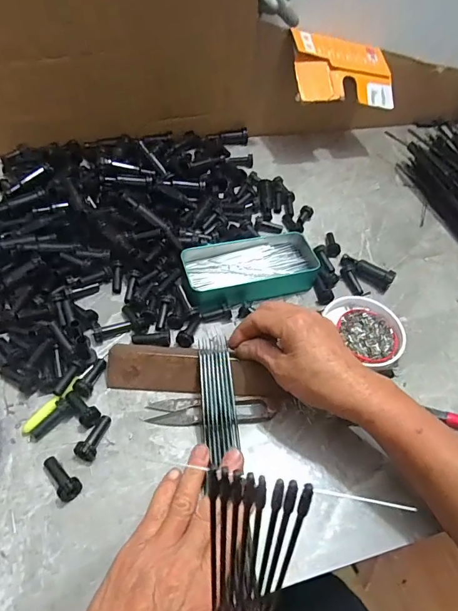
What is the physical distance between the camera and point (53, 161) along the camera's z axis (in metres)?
0.550

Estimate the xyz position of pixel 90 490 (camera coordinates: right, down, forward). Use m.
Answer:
(-0.113, 0.150, 0.327)

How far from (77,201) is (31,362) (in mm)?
203

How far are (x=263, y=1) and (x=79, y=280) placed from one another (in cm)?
42.5

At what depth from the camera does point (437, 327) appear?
0.461 m

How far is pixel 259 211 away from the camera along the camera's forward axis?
55.4 cm

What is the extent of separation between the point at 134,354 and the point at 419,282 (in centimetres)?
35.8

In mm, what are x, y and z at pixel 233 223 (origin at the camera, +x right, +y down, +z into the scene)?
(6, -109, 531)

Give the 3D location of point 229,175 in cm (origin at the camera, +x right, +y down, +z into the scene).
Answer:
(0.1, -19.3, 59.6)

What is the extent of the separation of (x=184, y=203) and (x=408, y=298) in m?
0.308

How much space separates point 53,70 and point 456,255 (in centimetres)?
60.9

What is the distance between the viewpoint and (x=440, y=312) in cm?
47.7

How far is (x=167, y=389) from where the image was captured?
384 mm

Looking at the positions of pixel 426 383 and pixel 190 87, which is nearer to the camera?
pixel 426 383

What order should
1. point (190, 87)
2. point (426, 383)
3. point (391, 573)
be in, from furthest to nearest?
point (391, 573) > point (190, 87) > point (426, 383)

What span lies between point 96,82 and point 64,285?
332 mm

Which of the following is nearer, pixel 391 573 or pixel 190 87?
pixel 190 87

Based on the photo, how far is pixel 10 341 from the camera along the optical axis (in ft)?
1.304

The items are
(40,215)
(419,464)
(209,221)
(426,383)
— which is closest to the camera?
(419,464)

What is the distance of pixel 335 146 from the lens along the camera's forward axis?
2.264ft

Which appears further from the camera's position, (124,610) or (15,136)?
(15,136)

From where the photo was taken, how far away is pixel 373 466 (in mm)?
355

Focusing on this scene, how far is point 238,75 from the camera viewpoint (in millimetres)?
593
